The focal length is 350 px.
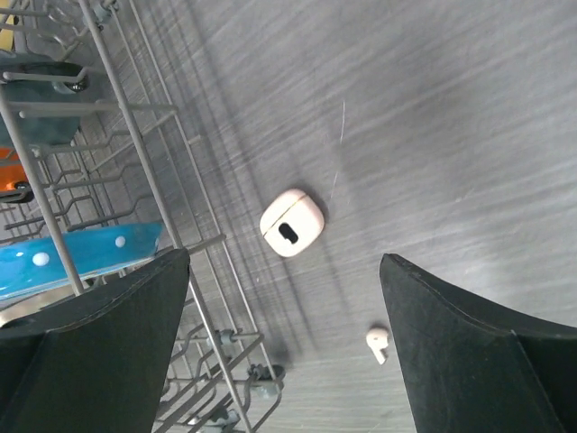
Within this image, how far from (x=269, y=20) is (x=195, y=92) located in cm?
9.5

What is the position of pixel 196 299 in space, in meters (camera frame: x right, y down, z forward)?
(-0.063, 0.056, 0.237)

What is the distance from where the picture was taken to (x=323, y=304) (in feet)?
0.998

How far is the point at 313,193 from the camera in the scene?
0.283 meters

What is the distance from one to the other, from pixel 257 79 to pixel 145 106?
89 mm

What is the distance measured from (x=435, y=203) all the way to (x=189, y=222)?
236 millimetres

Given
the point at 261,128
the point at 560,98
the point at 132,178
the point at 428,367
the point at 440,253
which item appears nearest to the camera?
the point at 428,367

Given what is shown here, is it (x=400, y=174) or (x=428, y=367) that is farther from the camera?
(x=400, y=174)

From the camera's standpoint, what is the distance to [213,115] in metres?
0.315

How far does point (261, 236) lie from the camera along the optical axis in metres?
0.320

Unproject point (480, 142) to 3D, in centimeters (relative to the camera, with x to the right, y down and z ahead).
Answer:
(11.8, -4.6, 21.7)

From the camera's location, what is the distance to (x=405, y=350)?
117mm

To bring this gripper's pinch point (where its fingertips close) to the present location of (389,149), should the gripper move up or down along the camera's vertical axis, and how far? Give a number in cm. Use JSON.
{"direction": "up", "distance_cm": 6.5}

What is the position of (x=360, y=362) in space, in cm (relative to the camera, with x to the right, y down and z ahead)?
(6.0, 12.4, 29.9)

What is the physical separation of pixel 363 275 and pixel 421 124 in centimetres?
12.0

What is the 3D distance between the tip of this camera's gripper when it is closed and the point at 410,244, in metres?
0.138

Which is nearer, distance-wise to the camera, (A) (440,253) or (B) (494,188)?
(B) (494,188)

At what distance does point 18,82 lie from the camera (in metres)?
0.286

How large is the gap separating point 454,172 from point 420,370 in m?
0.160

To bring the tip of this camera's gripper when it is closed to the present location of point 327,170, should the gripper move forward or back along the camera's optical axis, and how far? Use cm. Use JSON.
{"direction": "forward", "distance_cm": 12.3}

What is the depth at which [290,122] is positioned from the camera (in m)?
0.279

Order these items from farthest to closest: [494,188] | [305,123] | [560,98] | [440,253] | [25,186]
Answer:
1. [25,186]
2. [305,123]
3. [440,253]
4. [494,188]
5. [560,98]

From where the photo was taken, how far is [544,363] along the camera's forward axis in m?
0.054

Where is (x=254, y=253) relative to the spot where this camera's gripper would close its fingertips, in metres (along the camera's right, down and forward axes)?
(-0.030, 0.017, 0.179)

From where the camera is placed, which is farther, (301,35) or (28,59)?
(28,59)

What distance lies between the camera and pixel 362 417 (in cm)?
31.1

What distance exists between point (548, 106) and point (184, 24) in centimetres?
28.3
